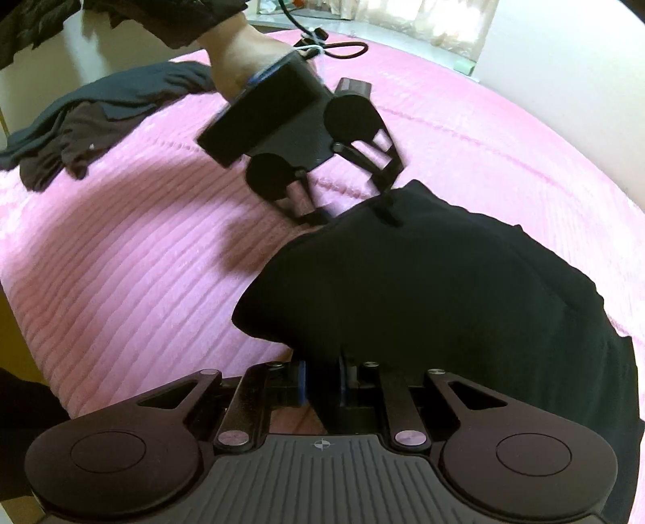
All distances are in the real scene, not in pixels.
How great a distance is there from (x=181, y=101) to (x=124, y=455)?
61.2cm

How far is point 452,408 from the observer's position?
0.065 metres

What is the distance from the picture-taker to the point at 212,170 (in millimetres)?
334

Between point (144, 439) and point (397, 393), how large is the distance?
2.62 inches

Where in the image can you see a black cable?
(342,48)

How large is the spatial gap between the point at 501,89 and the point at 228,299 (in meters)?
1.276

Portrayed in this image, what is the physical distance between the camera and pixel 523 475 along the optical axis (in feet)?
0.122

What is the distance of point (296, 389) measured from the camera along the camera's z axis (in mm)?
91

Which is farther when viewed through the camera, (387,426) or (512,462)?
(387,426)

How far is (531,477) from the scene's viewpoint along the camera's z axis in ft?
0.118

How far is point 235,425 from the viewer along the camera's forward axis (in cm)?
6.1

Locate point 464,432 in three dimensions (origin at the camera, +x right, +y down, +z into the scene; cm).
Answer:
(3.3, 3.5, 5.5)

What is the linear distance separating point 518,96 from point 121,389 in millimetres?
1417

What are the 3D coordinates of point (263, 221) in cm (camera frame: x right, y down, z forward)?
(-5.8, -5.8, 29.4)

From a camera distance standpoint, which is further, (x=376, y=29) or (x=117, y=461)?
(x=376, y=29)

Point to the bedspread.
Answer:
[120,262]

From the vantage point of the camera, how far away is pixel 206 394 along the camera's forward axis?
0.076m

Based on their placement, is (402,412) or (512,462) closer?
(512,462)

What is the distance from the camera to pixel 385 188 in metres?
0.258
